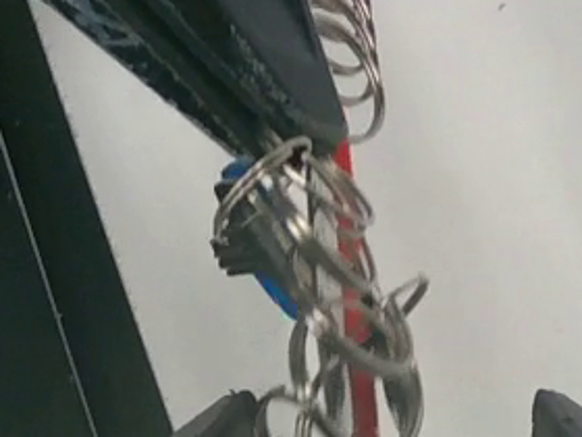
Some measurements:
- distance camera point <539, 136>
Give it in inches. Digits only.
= 18.8
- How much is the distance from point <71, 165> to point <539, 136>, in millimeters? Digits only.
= 265
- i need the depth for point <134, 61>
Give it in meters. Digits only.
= 0.118
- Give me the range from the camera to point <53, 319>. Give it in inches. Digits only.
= 16.4
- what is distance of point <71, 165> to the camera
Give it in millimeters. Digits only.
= 458
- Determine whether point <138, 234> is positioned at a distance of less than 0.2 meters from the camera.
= no
